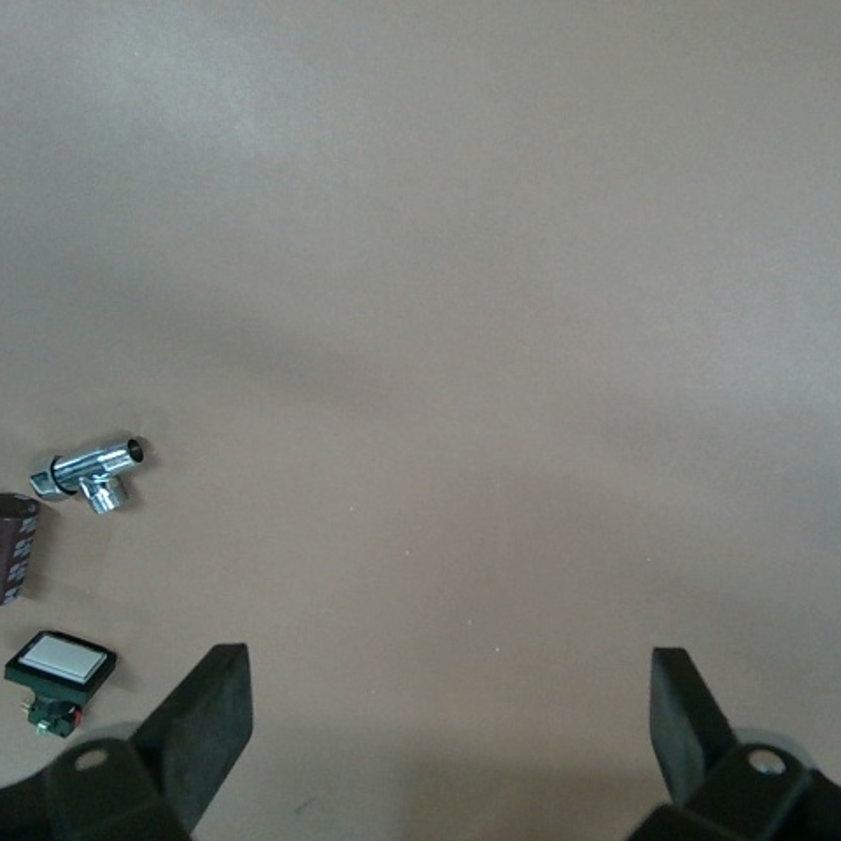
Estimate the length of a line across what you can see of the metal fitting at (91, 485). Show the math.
Real span ≈ 3.5 cm
Endpoints: (83, 453), (98, 512)
Apparent span = sqrt((98 - 83)^2 + (512 - 453)^2) = 61 px
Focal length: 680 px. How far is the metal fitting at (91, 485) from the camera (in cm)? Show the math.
Depth = focal length * real span / apparent span = 680 * 3.5 / 61 = 39.0 cm
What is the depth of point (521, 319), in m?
0.378
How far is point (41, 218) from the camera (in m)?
0.366
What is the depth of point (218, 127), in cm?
35.5
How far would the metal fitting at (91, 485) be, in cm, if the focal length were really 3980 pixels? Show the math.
Depth = focal length * real span / apparent span = 3980 * 3.5 / 61 = 228.4 cm
